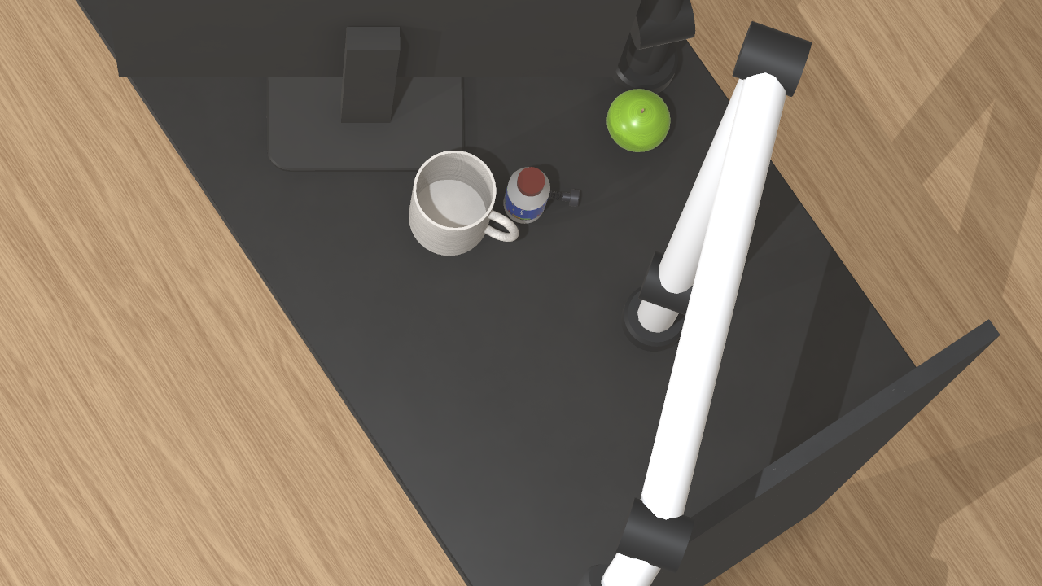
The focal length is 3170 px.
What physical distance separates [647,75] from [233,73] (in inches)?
18.45

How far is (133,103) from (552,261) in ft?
3.52

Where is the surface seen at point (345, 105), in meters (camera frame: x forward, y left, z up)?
(3.472, 0.192, 0.206)

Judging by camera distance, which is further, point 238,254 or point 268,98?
point 238,254

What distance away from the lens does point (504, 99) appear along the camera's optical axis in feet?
11.71

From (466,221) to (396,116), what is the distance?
0.14 metres

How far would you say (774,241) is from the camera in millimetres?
3556

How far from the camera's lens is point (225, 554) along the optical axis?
427.4 centimetres

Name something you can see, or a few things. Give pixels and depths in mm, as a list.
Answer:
- bottle (527, 194): 3452 mm

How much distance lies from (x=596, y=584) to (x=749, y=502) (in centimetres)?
30.6

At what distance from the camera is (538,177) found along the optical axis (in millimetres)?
3449

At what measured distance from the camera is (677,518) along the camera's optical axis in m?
2.91

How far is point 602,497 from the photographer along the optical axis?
11.398ft

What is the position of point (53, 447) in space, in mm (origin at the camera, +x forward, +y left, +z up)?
(4289, 633, -209)

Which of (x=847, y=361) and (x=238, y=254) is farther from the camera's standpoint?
(x=238, y=254)

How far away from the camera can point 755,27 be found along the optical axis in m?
2.93

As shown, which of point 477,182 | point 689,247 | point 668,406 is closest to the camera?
point 668,406

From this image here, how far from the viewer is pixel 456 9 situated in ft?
10.62
